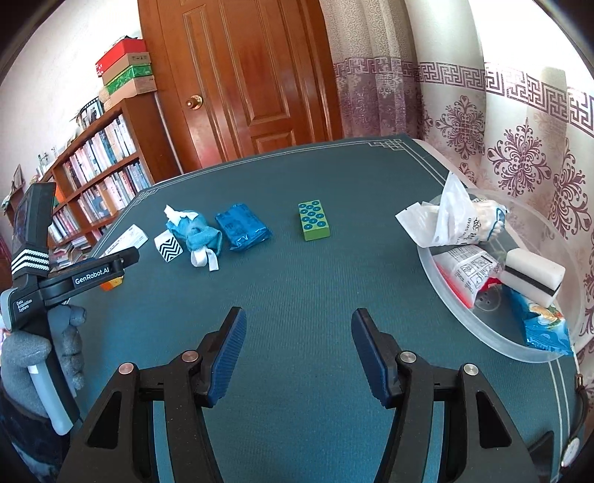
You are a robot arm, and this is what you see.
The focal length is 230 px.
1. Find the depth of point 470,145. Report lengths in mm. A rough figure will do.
about 355 mm
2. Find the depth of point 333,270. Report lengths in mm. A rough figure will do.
about 222 mm
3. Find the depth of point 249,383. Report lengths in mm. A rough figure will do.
about 152 mm
